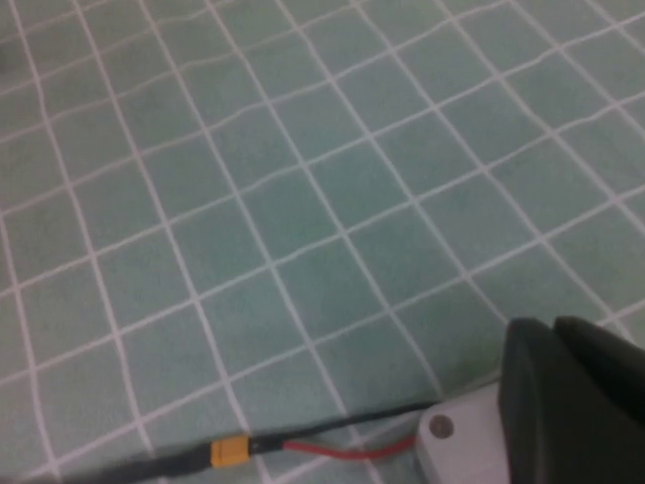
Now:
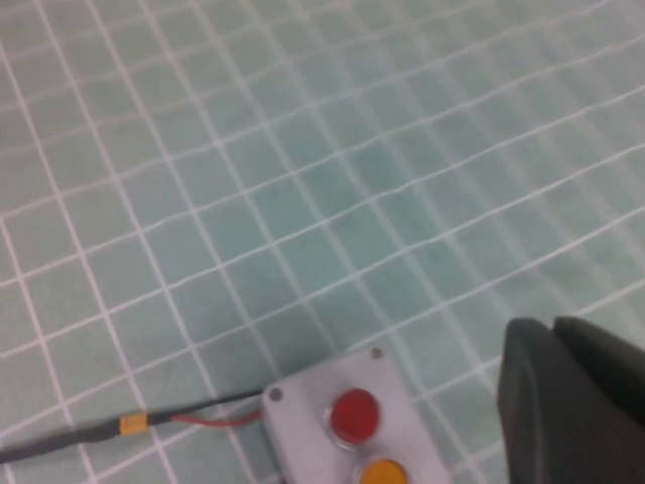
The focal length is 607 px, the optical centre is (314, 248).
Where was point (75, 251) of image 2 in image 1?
[158, 221]
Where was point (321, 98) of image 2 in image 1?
[468, 11]
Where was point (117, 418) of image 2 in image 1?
[209, 444]
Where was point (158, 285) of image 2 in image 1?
[262, 261]
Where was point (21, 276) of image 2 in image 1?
[93, 254]
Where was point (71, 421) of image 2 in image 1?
[149, 446]
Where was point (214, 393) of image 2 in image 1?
[343, 409]
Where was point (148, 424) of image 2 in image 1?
[251, 452]
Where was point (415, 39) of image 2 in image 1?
out of view
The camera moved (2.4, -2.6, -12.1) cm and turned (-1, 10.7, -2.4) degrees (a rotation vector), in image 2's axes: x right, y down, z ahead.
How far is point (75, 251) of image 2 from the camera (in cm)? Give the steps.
Match in image 1: (158, 221)
Lens distortion: small
Corrected for the turn = (158, 221) rotated by (1, -10.7, 2.4) degrees = (31, 199)
Shift in y = 199 - 251 = -52 px
Pixels from centre = 199 - 248 = -49 px
Depth = (focal length · move down - pixels from centre · move ahead) / shift = (607 · (-2.6) - (-49) · (-12.1)) / (-52) = (-1578.2 - 592.9) / (-52) = -2171.1 / (-52) = 41.8 cm
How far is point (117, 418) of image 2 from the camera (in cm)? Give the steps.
Match in image 1: (209, 444)
Lens distortion: small
Corrected for the turn = (209, 444) rotated by (1, -10.7, 2.4) degrees = (79, 435)
Shift in x = 79 - 117 = -38 px
Pixels from centre = 79 - 314 = -235 px
Depth = (focal length · move right - pixels from centre · move ahead) / shift = (607 · 2.4 - (-235) · (-12.1)) / (-38) = (1456.8 - 2843.5) / (-38) = -1386.7 / (-38) = 36.5 cm
